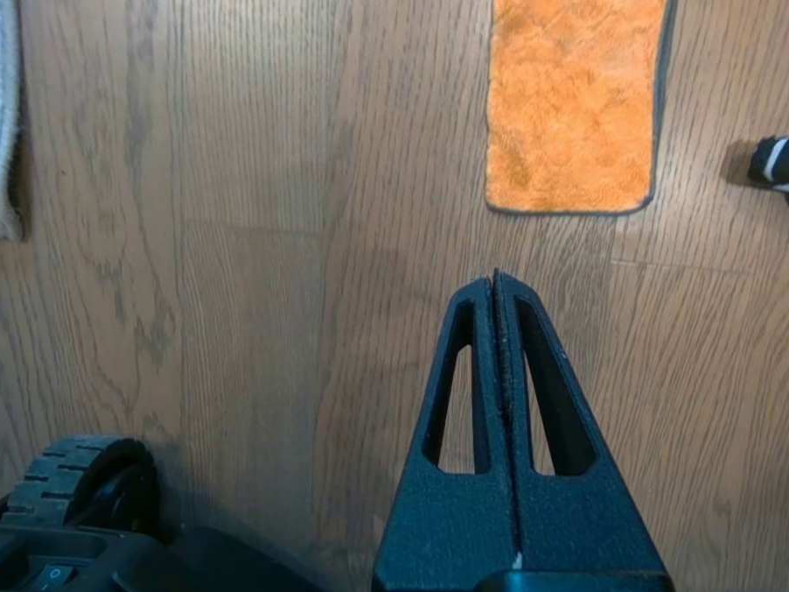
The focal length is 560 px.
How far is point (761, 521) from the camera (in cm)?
53.4
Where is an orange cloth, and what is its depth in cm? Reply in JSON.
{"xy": [575, 46], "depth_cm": 44.9}
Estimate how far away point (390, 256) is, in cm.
49.6
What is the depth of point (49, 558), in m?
0.36
